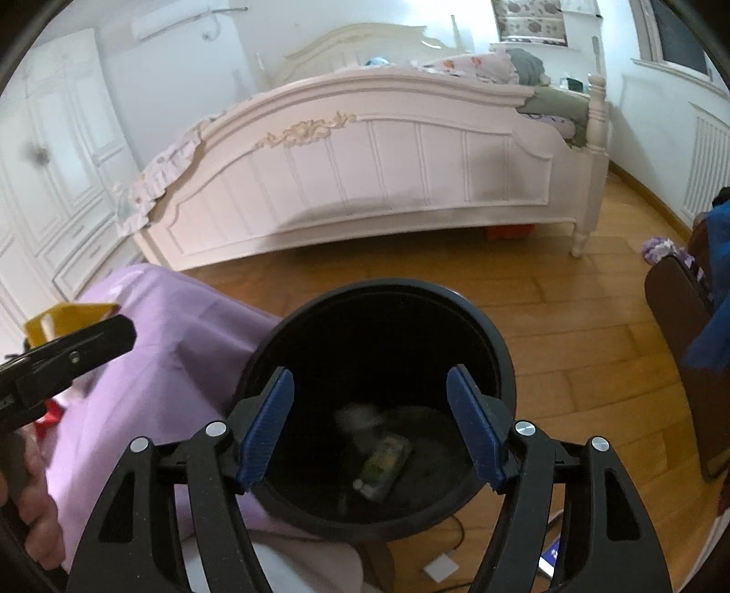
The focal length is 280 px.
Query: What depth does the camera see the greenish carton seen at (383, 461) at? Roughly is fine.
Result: approximately 15 in
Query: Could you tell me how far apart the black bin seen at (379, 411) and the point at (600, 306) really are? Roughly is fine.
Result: approximately 33 in
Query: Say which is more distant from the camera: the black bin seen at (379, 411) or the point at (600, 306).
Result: the point at (600, 306)
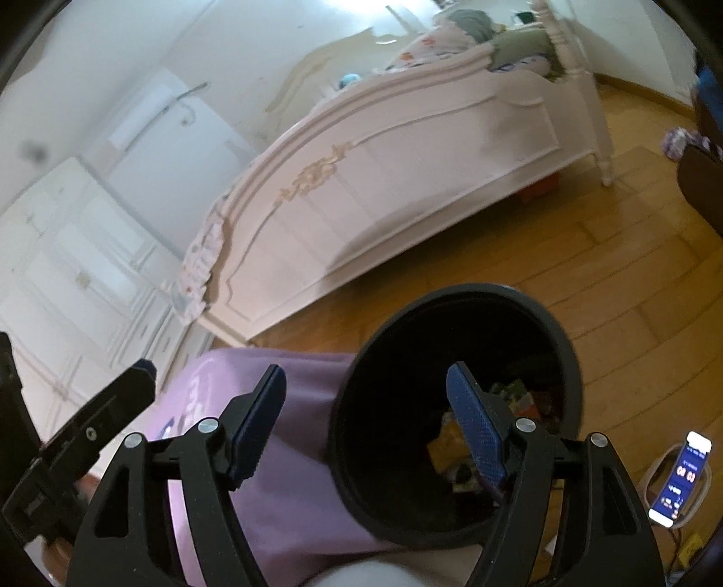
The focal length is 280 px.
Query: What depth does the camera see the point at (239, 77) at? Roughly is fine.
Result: approximately 77 in
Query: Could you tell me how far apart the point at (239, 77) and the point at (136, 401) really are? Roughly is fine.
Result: approximately 127 in
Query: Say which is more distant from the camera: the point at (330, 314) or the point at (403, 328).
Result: the point at (330, 314)
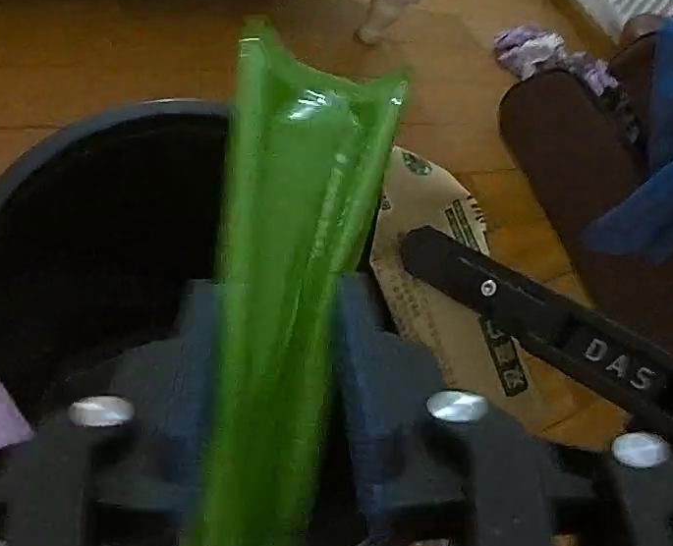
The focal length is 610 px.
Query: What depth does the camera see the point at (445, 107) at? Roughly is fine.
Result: approximately 49 in
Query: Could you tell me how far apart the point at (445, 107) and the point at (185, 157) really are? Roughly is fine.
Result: approximately 39 in
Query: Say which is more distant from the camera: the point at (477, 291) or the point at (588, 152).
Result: the point at (588, 152)
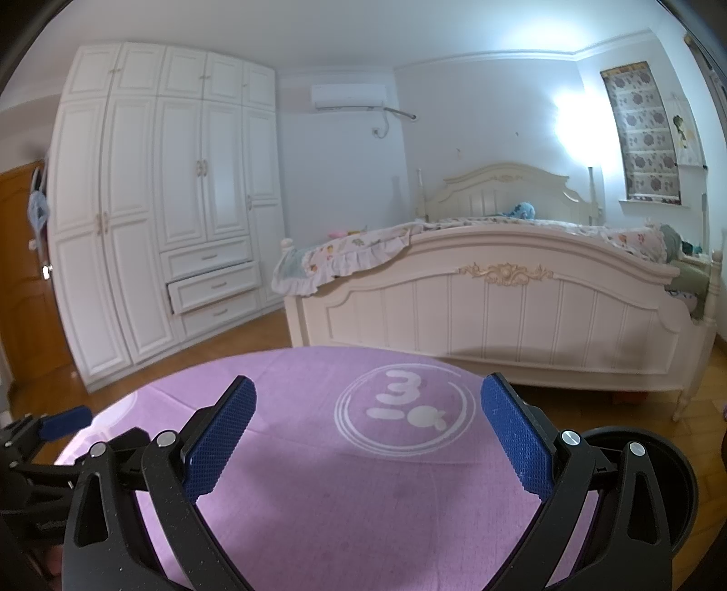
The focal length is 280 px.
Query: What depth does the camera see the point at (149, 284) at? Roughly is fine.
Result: approximately 61 in
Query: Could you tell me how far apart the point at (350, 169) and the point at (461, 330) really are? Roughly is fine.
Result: approximately 94 in
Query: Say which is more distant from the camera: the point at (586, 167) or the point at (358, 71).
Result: the point at (358, 71)
